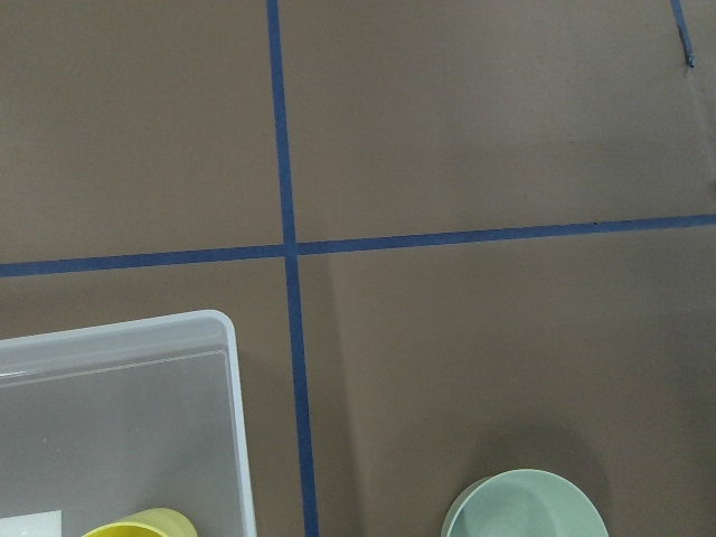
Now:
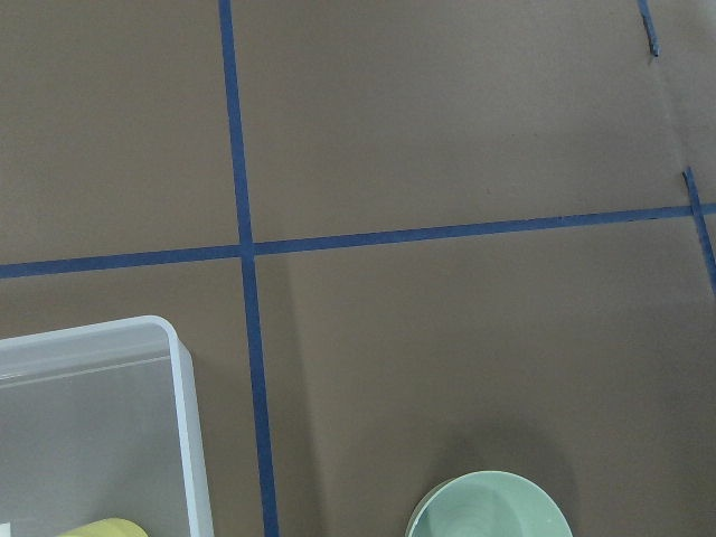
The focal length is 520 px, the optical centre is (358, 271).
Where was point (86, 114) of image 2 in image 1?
[137, 115]
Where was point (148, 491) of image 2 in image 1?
[193, 483]
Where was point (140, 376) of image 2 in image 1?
[187, 370]
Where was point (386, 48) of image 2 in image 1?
[426, 55]
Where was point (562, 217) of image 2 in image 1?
[597, 223]
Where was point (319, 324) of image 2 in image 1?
[359, 324]
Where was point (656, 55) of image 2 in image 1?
[691, 65]
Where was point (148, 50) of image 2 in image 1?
[197, 54]
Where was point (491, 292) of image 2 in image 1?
[527, 296]
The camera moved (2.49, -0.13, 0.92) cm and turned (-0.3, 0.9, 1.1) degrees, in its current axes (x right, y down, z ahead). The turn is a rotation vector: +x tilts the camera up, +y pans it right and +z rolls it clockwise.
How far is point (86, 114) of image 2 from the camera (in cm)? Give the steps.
Match in image 1: (137, 115)
Lens distortion: small
Without the rotation = (137, 115) rotated by (0.3, -0.9, -1.1) degrees = (124, 115)
Shift in x = 124 - 86 = 38 px
Pixels from centre = 124 - 358 = -234 px
Depth = (focal length * move right - pixels from centre * move ahead) / shift = (520 * 2.49 - (-234) * 0.92) / 38 = (1294.8 - (-215.28)) / 38 = 1510.08 / 38 = 39.7 cm
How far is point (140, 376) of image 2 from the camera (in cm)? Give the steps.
Match in image 1: (187, 370)
Lens distortion: small
Without the rotation = (187, 370) rotated by (0.3, -0.9, -1.1) degrees = (180, 371)
Shift in x = 180 - 140 = 40 px
Pixels from centre = 180 - 358 = -178 px
Depth = (focal length * move right - pixels from centre * move ahead) / shift = (520 * 2.49 - (-178) * 0.92) / 40 = (1294.8 - (-163.76)) / 40 = 1458.56 / 40 = 36.5 cm
